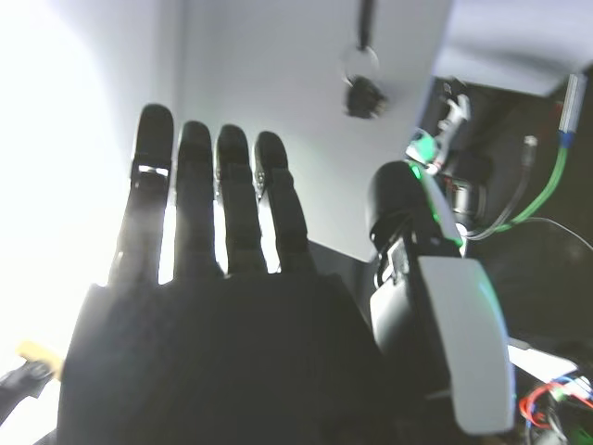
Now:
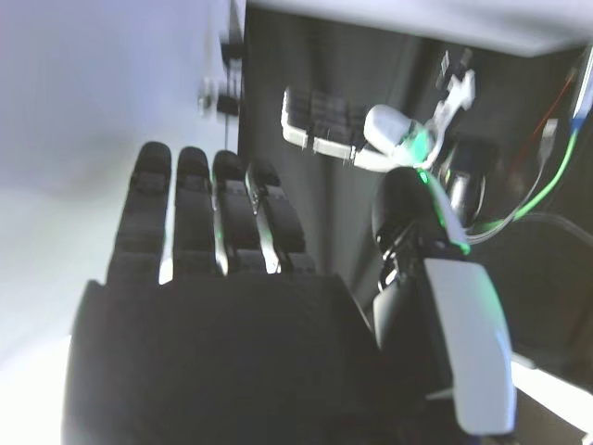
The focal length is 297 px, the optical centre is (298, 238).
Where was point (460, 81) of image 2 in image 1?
[456, 103]
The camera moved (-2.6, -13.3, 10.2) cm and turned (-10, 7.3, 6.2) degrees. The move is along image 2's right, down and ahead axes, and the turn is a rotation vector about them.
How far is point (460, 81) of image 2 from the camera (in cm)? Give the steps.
In image 1: (456, 103)
Lens distortion: too large to triangulate
Estimated depth ≈ 33.6 cm
